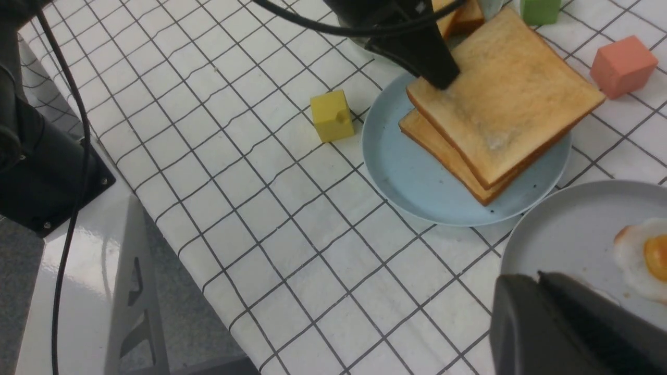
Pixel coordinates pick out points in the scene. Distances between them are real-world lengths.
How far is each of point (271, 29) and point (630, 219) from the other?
1.427 feet

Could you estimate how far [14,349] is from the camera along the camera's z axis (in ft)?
4.042

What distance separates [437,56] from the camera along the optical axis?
390 mm

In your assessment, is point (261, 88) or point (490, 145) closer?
point (490, 145)

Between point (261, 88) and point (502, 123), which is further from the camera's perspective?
point (261, 88)

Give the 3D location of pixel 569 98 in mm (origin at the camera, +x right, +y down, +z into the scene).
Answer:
(177, -76, 371)

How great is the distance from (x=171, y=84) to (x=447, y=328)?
1.386 ft

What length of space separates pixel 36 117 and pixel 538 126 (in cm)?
45.4

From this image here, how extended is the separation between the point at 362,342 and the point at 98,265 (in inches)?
11.19

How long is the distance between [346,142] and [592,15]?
0.935 ft

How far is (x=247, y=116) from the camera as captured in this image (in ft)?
1.723

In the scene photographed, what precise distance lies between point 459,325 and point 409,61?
0.715ft

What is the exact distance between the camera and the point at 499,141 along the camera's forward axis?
384 millimetres

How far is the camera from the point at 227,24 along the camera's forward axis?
59.9 centimetres

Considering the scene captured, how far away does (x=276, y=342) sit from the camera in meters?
0.406

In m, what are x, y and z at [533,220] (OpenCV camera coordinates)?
(0.157, 0.020, 0.393)

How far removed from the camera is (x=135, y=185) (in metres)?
0.514

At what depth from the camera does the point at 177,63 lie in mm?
587

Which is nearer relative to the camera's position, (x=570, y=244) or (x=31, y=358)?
(x=570, y=244)

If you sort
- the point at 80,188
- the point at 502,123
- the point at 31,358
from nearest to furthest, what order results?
the point at 502,123 < the point at 31,358 < the point at 80,188

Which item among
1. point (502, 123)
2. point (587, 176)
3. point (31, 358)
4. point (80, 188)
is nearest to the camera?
point (502, 123)

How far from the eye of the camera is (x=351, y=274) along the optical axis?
16.48 inches

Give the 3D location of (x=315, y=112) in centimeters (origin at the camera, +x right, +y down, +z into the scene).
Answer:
(-2.8, -8.2, 46.4)
